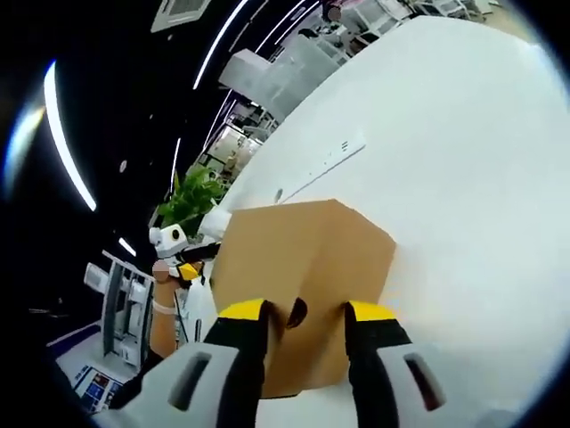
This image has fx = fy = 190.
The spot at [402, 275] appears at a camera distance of 5.7 inches.
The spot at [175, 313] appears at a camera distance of 14.6 inches.
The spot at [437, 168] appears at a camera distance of 5.9 inches.
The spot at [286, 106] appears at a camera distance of 33.6 inches.
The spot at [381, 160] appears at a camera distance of 8.7 inches.
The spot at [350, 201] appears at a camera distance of 9.6 inches.
